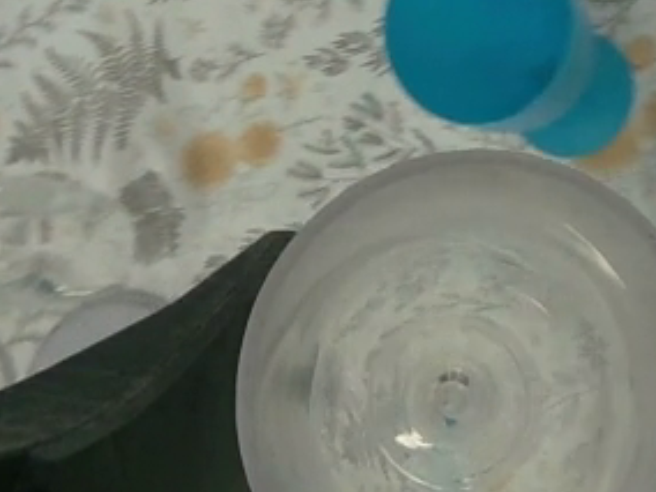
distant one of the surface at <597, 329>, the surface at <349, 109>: The surface at <349, 109>.
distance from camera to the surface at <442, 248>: 11.1 cm.
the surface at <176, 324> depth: 11.0 cm.
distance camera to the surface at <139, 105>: 64.4 cm.
